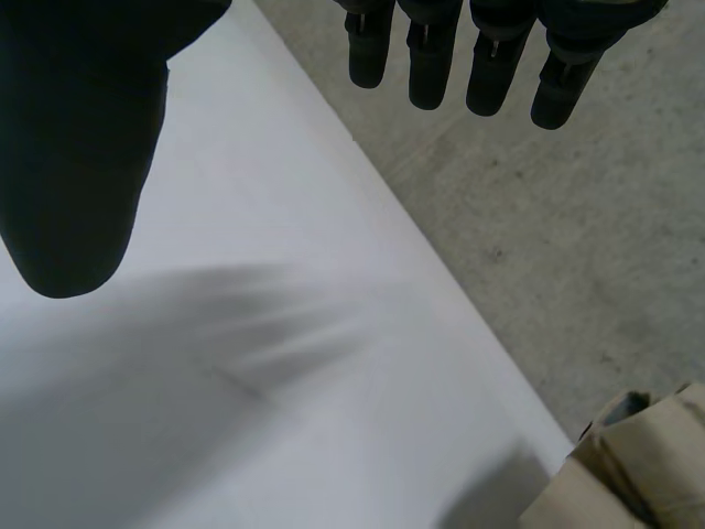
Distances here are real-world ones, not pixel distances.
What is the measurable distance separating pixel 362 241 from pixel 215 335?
0.861ft

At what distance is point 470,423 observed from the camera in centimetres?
38.9

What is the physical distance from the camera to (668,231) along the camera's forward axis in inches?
21.57

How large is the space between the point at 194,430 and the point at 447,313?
1.329ft

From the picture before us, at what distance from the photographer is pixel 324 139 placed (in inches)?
23.93

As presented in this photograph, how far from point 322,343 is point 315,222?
0.147 m

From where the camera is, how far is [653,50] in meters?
0.549

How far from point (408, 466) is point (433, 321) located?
219 mm

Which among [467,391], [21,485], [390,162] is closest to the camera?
[21,485]

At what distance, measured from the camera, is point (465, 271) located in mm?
672

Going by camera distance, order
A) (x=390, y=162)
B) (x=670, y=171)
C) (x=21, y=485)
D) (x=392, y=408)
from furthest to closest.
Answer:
(x=390, y=162), (x=670, y=171), (x=392, y=408), (x=21, y=485)

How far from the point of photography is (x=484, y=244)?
0.657m

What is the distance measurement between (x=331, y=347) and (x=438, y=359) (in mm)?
167

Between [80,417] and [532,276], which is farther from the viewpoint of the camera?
[532,276]

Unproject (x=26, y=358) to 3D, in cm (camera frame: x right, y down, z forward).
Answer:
(-11.4, 3.5, 15.2)

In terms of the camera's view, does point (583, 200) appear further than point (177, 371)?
Yes

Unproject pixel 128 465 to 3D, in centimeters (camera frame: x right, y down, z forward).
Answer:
(-8.0, 7.4, 15.5)

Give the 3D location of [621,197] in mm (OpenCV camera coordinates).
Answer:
(362, -84, 571)

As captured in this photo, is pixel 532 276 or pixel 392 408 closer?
pixel 392 408

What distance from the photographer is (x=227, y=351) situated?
0.226 meters

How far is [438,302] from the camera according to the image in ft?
1.770

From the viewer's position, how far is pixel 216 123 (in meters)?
0.380

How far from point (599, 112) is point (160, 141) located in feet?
1.831
